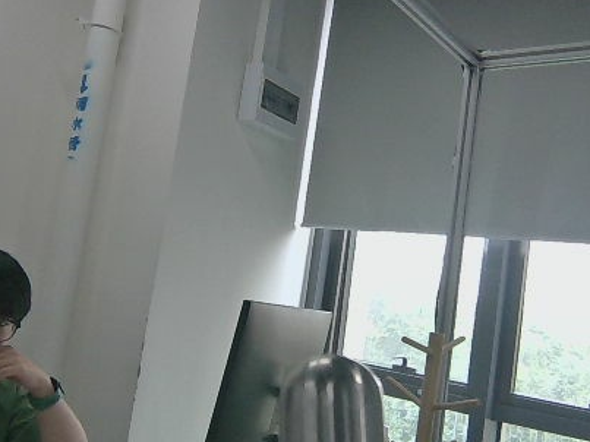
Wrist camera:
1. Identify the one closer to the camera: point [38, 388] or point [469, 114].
point [38, 388]
